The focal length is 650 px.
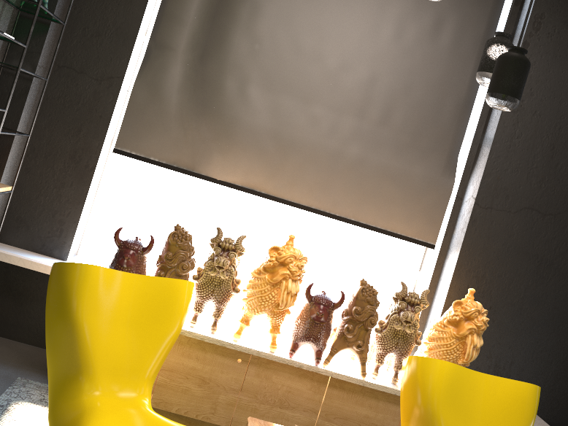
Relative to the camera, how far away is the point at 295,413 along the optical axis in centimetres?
367

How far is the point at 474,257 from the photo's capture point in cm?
409

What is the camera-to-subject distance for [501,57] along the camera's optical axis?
232cm

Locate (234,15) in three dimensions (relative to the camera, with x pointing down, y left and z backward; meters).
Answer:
(-1.26, 0.31, -4.03)

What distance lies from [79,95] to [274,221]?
1.52 m

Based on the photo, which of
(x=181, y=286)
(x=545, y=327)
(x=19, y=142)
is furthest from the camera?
(x=545, y=327)

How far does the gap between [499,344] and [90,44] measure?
3.19 m

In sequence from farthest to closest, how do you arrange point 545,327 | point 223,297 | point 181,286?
point 545,327
point 223,297
point 181,286

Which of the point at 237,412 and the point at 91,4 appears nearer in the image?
the point at 237,412

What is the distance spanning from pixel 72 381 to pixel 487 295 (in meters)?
2.57

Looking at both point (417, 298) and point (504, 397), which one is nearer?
point (504, 397)

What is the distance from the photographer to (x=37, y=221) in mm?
4065

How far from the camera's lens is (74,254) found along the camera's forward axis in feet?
14.0

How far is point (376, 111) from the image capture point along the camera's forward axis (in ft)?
13.7

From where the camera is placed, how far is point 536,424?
12.6 feet

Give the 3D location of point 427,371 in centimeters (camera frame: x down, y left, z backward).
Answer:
(72, -65, -300)

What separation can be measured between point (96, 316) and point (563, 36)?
325 centimetres

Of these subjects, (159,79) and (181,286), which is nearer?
(181,286)

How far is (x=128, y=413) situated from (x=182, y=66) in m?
2.21

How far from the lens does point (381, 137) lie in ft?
13.8

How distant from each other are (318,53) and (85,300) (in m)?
2.24

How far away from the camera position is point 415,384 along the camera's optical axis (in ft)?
9.96

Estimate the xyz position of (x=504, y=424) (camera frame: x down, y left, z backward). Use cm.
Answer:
(96, -101, -305)
